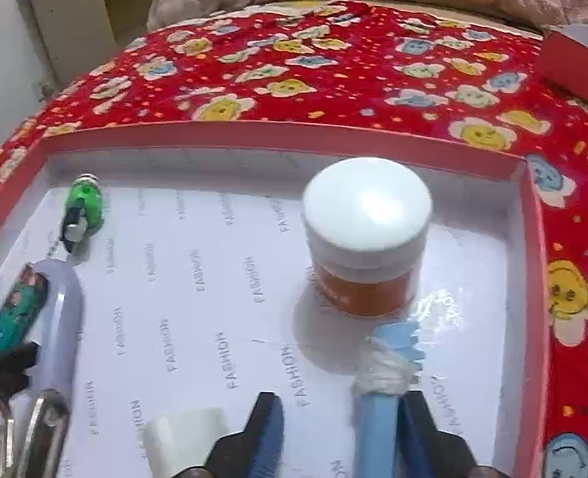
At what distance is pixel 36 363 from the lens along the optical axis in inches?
5.50

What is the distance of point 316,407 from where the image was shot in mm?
125

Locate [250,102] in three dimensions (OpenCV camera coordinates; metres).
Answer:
(-0.029, -0.088, 0.243)

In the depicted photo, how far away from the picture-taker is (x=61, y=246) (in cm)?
19.6

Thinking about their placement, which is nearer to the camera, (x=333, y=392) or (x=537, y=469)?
(x=537, y=469)

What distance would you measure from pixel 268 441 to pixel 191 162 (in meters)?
0.148

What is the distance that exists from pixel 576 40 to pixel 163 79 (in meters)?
0.356

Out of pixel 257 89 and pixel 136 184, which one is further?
pixel 257 89

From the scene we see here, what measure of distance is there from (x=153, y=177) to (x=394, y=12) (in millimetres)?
368

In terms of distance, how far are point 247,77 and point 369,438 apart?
0.892 feet

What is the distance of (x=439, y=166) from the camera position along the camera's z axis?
0.157 m

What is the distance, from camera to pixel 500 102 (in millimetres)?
251

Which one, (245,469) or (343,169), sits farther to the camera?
(343,169)

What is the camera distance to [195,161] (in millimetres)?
199

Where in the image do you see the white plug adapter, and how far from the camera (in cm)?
(182, 435), 10.4 cm

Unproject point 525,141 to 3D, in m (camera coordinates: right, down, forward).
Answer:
(0.132, -0.062, 0.199)

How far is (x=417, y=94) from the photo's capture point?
0.252 meters

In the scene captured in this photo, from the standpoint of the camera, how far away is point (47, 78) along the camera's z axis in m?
1.257

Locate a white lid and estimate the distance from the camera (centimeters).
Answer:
(366, 250), 11.0 centimeters
